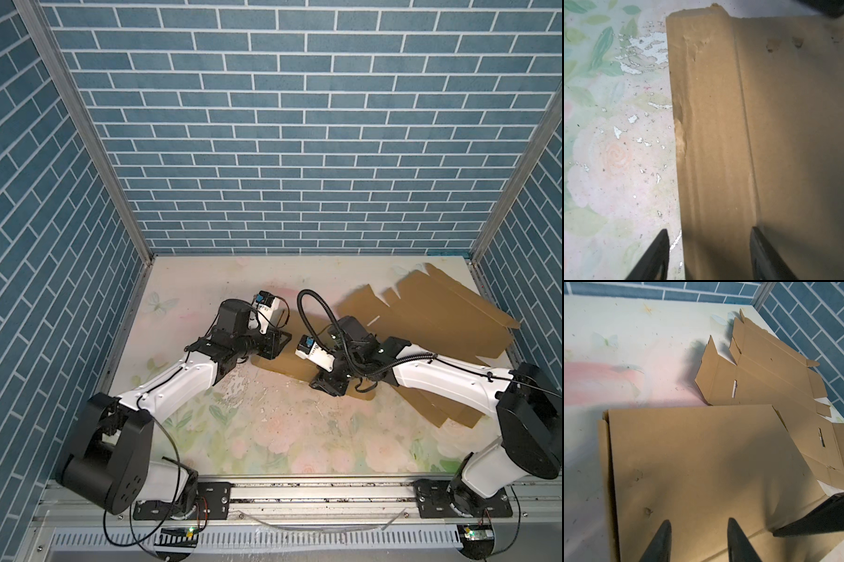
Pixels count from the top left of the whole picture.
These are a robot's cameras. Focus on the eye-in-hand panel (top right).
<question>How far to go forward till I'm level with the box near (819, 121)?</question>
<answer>46 mm.</answer>
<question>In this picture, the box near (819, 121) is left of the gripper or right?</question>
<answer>Right.</answer>
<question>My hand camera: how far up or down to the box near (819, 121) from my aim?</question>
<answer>Up by 52 mm.</answer>
